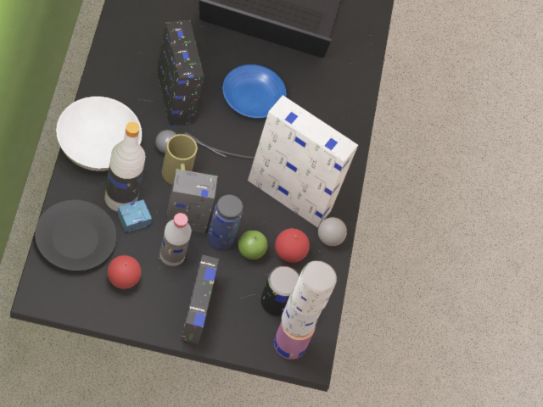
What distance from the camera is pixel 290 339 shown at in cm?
317.8

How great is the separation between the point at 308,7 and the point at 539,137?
1.228 meters

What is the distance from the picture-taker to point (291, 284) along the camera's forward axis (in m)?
3.232

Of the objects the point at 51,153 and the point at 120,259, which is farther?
the point at 51,153

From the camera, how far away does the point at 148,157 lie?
11.365 feet

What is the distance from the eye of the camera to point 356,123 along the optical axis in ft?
11.864

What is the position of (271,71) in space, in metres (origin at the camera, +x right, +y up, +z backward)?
(-0.001, 0.325, -3.615)

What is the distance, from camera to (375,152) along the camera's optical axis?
14.899ft

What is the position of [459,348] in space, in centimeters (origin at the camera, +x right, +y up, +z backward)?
(54.4, -41.9, -424.6)

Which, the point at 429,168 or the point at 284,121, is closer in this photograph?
the point at 284,121

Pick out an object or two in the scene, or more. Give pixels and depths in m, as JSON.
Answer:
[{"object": "mug", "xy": [178, 156], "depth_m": 3.453}]

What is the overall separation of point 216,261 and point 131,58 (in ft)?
2.085

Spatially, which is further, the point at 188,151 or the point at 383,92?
the point at 383,92

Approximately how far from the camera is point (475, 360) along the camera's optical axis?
4235 millimetres

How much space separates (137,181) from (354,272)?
1192 mm

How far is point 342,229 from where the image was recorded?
3384 mm

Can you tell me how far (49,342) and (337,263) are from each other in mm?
1019

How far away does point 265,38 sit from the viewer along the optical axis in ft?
12.065
